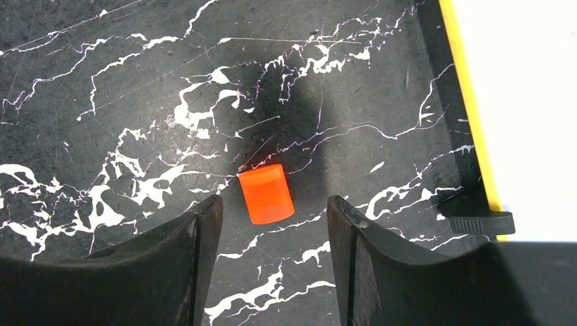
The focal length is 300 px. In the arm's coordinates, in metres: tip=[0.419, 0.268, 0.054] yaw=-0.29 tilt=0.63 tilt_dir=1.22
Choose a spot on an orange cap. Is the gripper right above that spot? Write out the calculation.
Orange cap: at (263, 181)
Where the gripper would land: (272, 188)
Gap right in the picture ~ -0.005 m
Gap up in the picture ~ 0.004 m
Picture right, in the arm's axes = (cos(yaw), sin(yaw)) = (cos(-0.29), sin(-0.29)) = (0.958, -0.286)
Picture up, in the arm's axes = (-sin(yaw), cos(yaw)) = (0.286, 0.958)
Move = gap right * picture right + gap up * picture up = -0.005 * (0.958, -0.286) + 0.004 * (0.286, 0.958) = (-0.004, 0.005) m
Target = tip + move = (0.419, 0.268) + (-0.004, 0.005) = (0.415, 0.273) m
Length of the move = sqrt((-0.004)**2 + 0.005**2) = 0.006 m
Lined up (within 0.02 m)? 0.006 < 0.02, so yes
